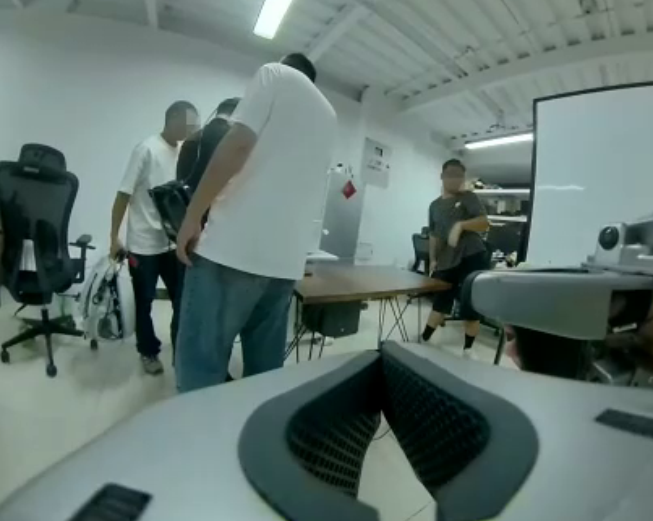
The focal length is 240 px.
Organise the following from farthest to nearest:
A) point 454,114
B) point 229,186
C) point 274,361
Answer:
point 454,114, point 274,361, point 229,186

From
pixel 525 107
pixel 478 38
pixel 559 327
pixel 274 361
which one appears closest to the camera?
pixel 559 327

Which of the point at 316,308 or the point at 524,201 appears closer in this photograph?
the point at 316,308

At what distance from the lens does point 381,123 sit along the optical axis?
293.1 centimetres

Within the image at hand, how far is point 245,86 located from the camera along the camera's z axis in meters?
2.232

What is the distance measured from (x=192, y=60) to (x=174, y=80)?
27.7cm

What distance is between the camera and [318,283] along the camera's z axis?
1.139 m

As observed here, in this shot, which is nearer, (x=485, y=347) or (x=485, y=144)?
(x=485, y=347)

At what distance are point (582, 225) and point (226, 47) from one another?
3.305 metres

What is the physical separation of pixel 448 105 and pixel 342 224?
7.639 ft

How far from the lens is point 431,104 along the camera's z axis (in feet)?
8.253

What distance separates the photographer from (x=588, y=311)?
0.068m

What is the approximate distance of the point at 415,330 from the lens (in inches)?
94.74

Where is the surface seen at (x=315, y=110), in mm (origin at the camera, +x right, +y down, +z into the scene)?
(-57, -514, 758)

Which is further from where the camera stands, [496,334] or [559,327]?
[496,334]

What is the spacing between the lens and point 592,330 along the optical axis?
68 mm

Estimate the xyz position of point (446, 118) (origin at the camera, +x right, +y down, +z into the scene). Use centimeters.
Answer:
(180.6, -220.7, 307.6)

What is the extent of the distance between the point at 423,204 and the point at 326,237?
199.3 cm

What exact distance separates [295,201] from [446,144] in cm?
405.5

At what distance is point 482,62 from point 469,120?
142.8 cm

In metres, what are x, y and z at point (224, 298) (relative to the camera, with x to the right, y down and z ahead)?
(-0.304, 0.116, 0.729)

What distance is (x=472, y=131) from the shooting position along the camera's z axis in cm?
327.7

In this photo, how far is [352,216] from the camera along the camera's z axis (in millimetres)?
2560
